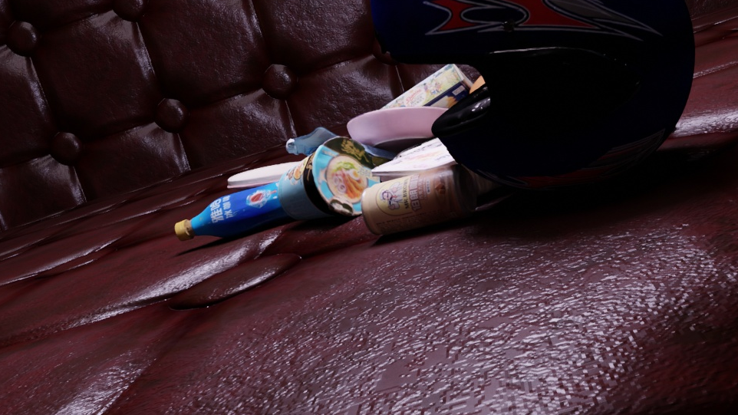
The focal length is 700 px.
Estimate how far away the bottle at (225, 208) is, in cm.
107.2
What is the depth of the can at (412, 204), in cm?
76.3
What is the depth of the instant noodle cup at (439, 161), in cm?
87.9
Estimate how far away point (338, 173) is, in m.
0.924
